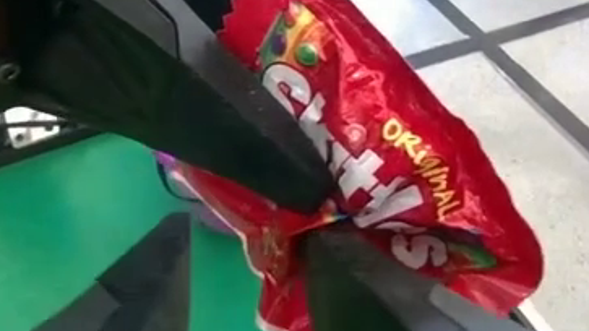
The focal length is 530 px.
Pick the nearer of the point at (216, 128) and the point at (216, 309).
(A) the point at (216, 128) (B) the point at (216, 309)
=> (A) the point at (216, 128)
Along the viewing direction, how far away is the point at (349, 65)?
(A) 52mm (B) 205mm (C) 103mm (D) 26mm
=> (C) 103mm
Tell me how much more distant the point at (588, 283) is than the point at (359, 318).
(A) 1356mm (B) 894mm (C) 2057mm (D) 590mm
=> (A) 1356mm
Find the distance between the point at (554, 73) and the camera.
(A) 499mm (B) 781mm (C) 1223mm (D) 1914mm
=> (D) 1914mm
What's the depth of the point at (284, 252) in this frame?
(A) 173mm (B) 115mm
=> (B) 115mm
